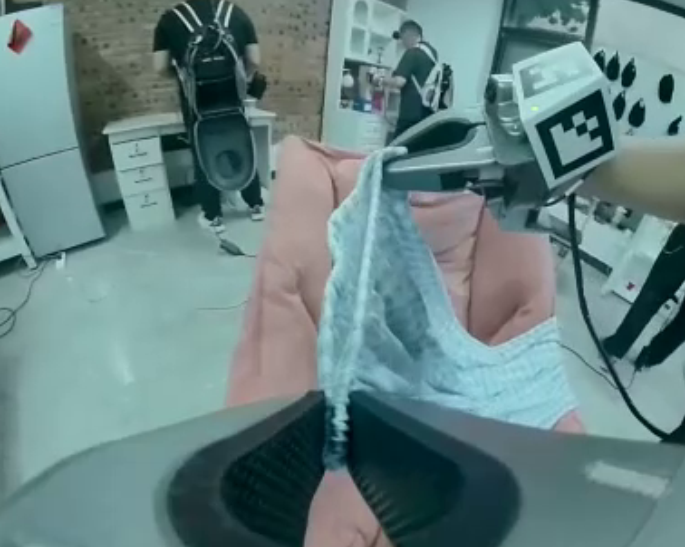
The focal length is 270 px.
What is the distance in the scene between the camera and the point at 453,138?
0.229 meters

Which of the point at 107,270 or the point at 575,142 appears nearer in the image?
the point at 575,142

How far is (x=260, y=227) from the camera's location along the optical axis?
1.959 m

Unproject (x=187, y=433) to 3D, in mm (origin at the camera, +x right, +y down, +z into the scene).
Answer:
(-43, 46, 66)

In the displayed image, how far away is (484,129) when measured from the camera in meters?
0.192

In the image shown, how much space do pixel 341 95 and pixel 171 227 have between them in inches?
82.91

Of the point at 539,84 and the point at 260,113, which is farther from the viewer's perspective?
the point at 260,113

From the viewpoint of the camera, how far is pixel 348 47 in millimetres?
2214

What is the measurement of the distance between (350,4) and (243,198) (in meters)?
2.151

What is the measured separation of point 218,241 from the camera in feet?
5.704

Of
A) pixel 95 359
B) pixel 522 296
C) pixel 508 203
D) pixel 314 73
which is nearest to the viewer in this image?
pixel 508 203

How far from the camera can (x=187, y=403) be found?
899 mm

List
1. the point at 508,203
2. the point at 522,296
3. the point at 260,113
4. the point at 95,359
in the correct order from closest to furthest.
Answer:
the point at 508,203, the point at 522,296, the point at 95,359, the point at 260,113

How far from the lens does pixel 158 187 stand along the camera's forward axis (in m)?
1.676

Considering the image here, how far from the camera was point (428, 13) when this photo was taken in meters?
2.394

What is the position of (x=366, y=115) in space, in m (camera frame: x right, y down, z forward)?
(0.249, -1.540, 2.416)

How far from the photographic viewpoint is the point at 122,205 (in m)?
1.951

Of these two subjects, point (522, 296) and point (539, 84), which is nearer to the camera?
point (539, 84)

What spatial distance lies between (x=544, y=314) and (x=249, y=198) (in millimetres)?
1952

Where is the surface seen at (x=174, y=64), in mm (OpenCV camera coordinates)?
(-893, -1114, 1082)

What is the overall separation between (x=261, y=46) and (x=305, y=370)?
277.7cm

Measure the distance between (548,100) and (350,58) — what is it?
118.42 inches

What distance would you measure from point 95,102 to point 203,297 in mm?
1849
